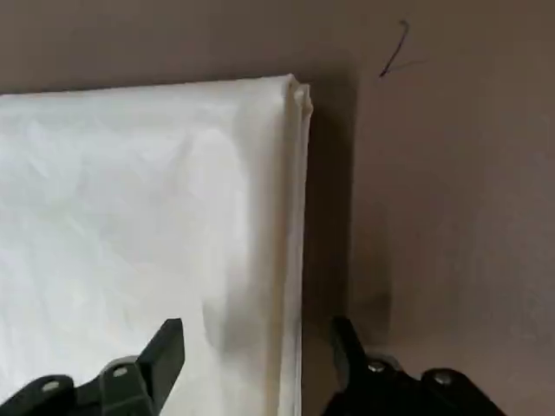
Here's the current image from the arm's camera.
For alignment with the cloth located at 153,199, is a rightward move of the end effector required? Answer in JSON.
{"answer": false}

